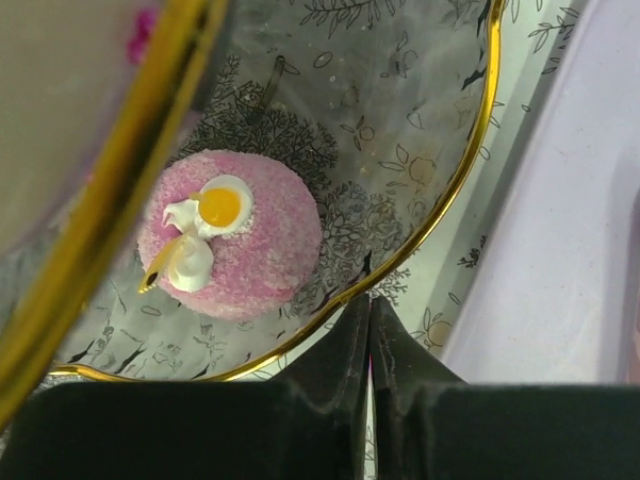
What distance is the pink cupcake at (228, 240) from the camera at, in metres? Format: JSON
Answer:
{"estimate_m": 0.135}
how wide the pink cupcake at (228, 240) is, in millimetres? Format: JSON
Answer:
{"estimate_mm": 61}
